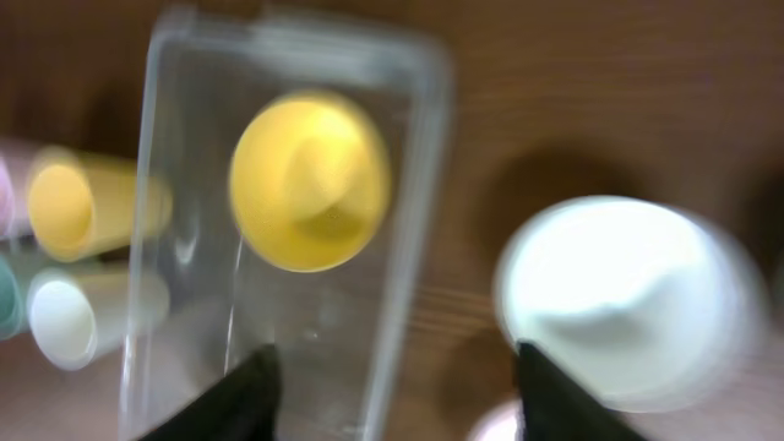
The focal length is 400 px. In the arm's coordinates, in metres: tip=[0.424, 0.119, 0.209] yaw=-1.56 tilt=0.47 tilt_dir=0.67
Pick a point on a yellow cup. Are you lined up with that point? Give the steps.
Yellow cup: at (309, 173)
Spot straight below the gripper: (473, 248)
Offset right in the image: about -0.137 m
Offset up in the image: about 0.057 m
Image right, in the arm's axes = (cos(yaw), sin(yaw)) = (cos(-1.56), sin(-1.56)) = (0.011, -1.000)
Image up, in the arm's axes = (-sin(yaw), cos(yaw)) = (1.000, 0.011)
Move = offset right * image right + offset up * image up = -0.137 * (0.011, -1.000) + 0.057 * (1.000, 0.011) = (0.055, 0.138) m
Goal = tip + move = (0.424, 0.119) + (0.055, 0.138) = (0.479, 0.257) m
Distance to move = sqrt(0.055^2 + 0.138^2) = 0.149 m
Lined up (within 0.02 m)? 0.149 >= 0.02, so no
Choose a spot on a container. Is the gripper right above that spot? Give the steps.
Container: at (224, 66)
Spot straight below the gripper: (473, 248)
Offset right in the image: about -0.225 m
Offset up in the image: about 0.154 m
Image right, in the arm's axes = (cos(yaw), sin(yaw)) = (cos(-1.56), sin(-1.56)) = (0.011, -1.000)
Image up, in the arm's axes = (-sin(yaw), cos(yaw)) = (1.000, 0.011)
Move = offset right * image right + offset up * image up = -0.225 * (0.011, -1.000) + 0.154 * (1.000, 0.011) = (0.152, 0.227) m
Goal = tip + move = (0.424, 0.119) + (0.152, 0.227) = (0.576, 0.346) m
Distance to move = sqrt(0.152^2 + 0.227^2) = 0.273 m
Lined up (within 0.02 m)? 0.273 >= 0.02, so no
